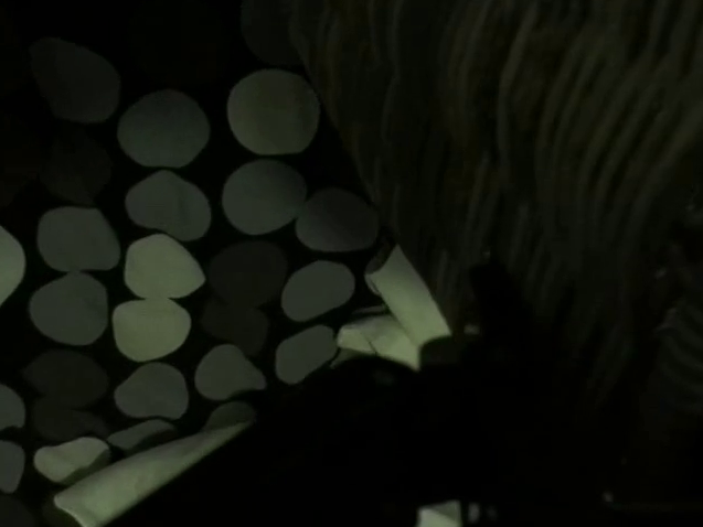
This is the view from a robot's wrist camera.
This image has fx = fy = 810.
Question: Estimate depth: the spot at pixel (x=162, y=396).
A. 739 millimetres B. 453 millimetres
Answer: B. 453 millimetres

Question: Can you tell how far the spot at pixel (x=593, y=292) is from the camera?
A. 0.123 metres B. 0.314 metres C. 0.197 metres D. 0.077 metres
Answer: A. 0.123 metres

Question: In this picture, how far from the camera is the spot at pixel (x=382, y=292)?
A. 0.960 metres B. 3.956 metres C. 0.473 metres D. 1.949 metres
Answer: C. 0.473 metres

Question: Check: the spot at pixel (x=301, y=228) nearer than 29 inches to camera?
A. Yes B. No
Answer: A. Yes

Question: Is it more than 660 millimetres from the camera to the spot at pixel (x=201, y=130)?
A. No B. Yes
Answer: A. No

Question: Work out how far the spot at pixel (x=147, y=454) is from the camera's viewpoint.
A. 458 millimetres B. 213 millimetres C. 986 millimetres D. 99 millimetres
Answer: A. 458 millimetres

